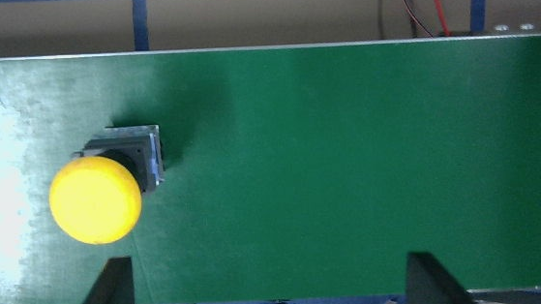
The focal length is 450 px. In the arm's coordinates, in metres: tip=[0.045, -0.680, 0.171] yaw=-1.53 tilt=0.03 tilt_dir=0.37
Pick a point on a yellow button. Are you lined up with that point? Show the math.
Yellow button: pixel (94, 196)
Where the gripper would land: (256, 188)
Gap right in the picture ~ -0.074 m
Gap up in the picture ~ 0.013 m
Picture right, in the arm's axes = (cos(yaw), sin(yaw)) = (cos(-1.53), sin(-1.53)) = (0.041, -0.999)
Picture up, in the arm's axes = (-sin(yaw), cos(yaw)) = (0.999, 0.041)
Move = gap right * picture right + gap up * picture up = -0.074 * (0.041, -0.999) + 0.013 * (0.999, 0.041) = (0.010, 0.074) m
Target = tip + move = (0.045, -0.680) + (0.010, 0.074) = (0.055, -0.606) m
Distance to move = sqrt(0.010**2 + 0.074**2) = 0.075 m
Lined up (within 0.02 m)? 0.075 >= 0.02, so no
